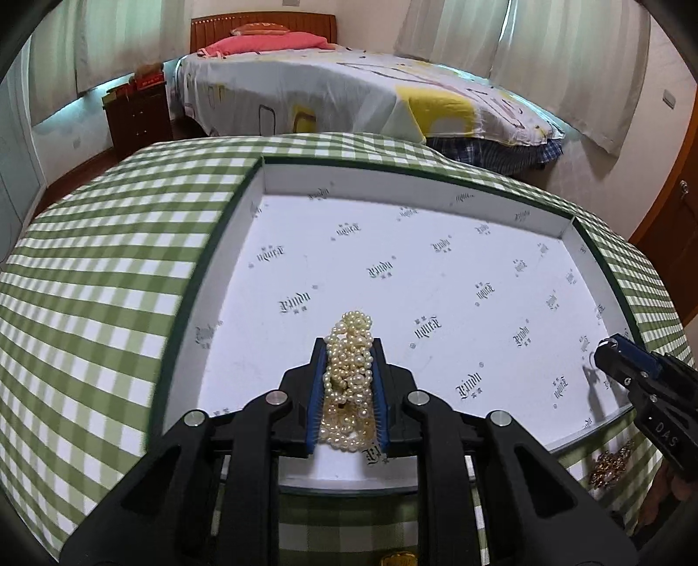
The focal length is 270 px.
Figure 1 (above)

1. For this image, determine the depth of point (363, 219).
0.201 m
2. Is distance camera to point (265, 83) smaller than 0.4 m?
No
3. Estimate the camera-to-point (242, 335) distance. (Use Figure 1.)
0.132 m
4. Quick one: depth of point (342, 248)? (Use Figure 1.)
0.178 m
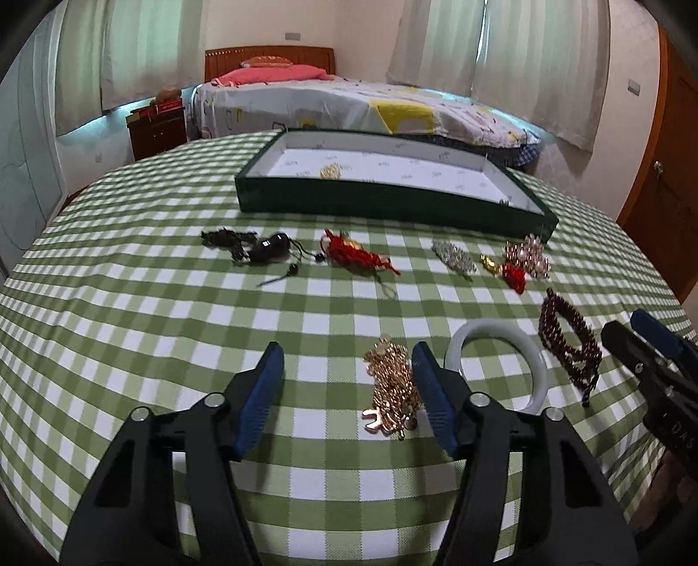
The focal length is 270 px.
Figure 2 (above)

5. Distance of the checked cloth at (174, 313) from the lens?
0.139 m
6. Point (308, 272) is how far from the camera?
0.176 m
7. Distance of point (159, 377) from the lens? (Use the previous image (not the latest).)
0.080 m
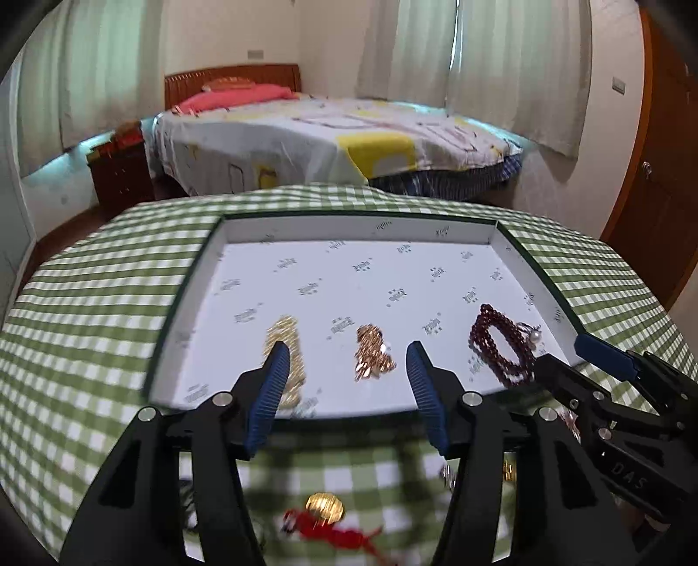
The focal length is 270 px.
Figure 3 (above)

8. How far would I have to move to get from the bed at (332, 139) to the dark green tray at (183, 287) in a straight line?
0.368 m
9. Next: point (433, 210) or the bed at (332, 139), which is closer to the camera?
Point (433, 210)
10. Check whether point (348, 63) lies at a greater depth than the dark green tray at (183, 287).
Yes
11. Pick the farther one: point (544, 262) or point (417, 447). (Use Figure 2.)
Point (544, 262)
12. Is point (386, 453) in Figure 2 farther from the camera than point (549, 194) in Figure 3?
No
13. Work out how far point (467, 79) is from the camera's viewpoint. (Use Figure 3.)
1.161 m
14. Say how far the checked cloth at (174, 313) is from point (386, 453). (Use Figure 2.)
0.141 m
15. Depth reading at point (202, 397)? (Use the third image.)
0.143 m
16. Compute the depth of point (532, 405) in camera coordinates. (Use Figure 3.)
0.150 m
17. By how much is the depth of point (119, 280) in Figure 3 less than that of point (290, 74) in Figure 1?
0.229 m
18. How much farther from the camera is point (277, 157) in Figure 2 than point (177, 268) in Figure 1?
0.172 m
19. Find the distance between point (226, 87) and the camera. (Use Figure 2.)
1.334 m
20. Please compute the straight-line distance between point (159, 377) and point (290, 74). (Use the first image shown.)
0.611 m
